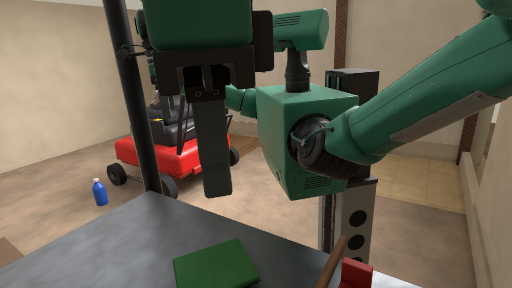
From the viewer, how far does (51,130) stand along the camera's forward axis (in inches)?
158.76

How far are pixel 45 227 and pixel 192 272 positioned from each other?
8.566ft

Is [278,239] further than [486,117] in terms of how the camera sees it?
No

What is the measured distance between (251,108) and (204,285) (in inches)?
25.82

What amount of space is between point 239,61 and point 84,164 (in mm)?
4380

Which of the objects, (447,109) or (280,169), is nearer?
(447,109)

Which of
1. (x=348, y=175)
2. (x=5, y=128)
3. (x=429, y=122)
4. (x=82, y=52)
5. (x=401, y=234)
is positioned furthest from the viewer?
(x=82, y=52)

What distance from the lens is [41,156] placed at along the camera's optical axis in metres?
3.97

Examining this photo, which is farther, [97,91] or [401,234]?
[97,91]

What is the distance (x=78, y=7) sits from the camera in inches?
161.93

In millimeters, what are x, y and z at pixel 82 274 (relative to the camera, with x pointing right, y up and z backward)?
(-358, -269, -549)

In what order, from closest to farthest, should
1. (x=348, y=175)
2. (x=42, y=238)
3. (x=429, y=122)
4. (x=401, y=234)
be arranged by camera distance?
(x=429, y=122), (x=348, y=175), (x=401, y=234), (x=42, y=238)

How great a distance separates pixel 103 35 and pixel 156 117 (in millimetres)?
2803

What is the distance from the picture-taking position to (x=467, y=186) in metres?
2.34

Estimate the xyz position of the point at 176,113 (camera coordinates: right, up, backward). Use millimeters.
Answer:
(-831, 319, -2785)

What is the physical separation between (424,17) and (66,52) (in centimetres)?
484.5

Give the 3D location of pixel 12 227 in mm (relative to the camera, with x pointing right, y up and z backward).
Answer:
(-2208, -757, -2415)

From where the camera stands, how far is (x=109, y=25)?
71.3 cm

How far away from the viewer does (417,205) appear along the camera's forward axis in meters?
2.37

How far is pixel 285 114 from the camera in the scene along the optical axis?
63.6 centimetres

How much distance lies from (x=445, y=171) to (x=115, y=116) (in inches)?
199.64

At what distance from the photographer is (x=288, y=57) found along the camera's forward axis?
73.7cm

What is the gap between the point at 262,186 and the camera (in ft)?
9.38
